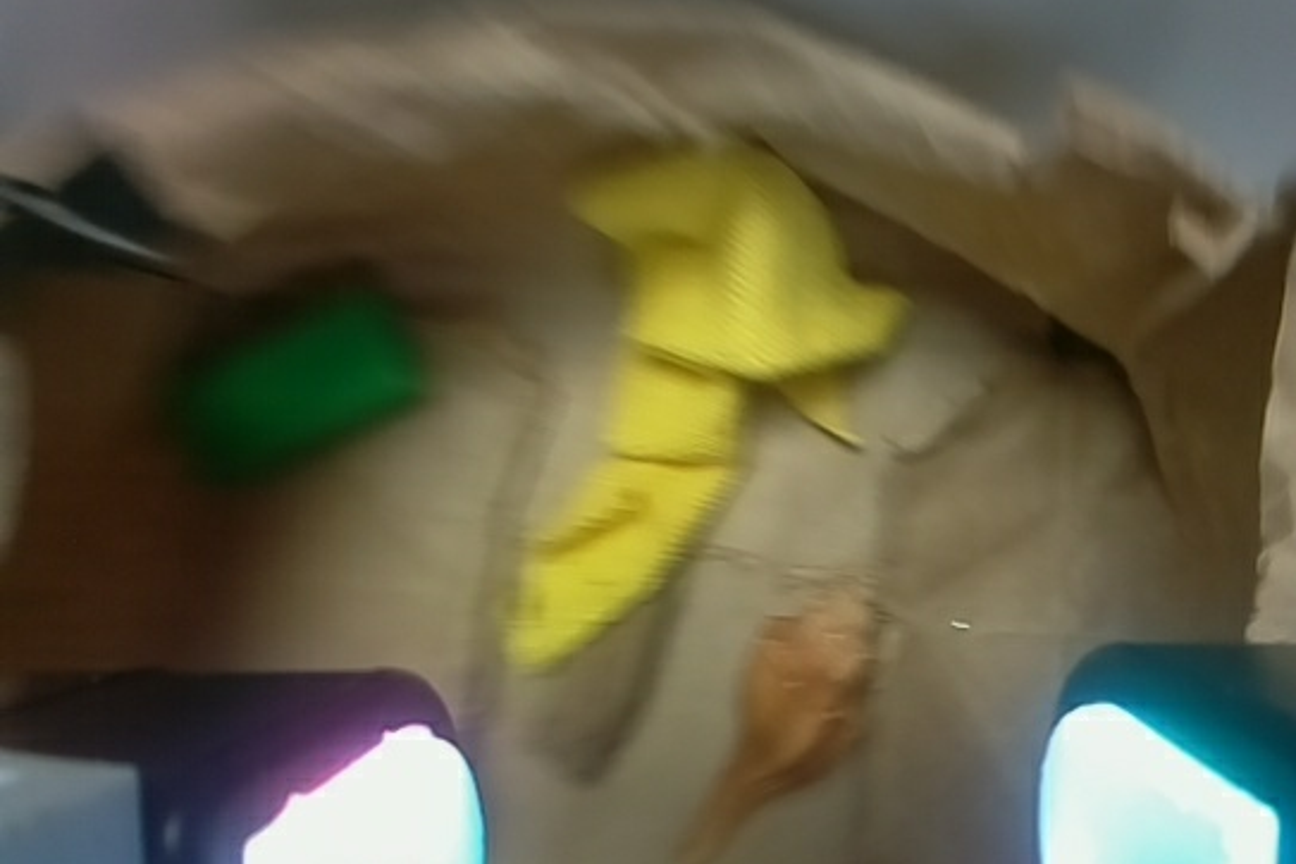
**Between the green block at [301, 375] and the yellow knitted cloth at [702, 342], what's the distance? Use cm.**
It's about 10.7 centimetres.

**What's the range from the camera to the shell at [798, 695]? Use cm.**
About 18.7 centimetres.

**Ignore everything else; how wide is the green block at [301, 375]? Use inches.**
I'd estimate 1.3 inches.

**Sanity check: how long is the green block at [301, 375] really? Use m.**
That's around 0.067 metres.

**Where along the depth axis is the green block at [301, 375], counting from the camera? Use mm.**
The camera is 202 millimetres from the green block at [301, 375].

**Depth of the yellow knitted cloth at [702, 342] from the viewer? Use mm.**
The depth is 183 millimetres.

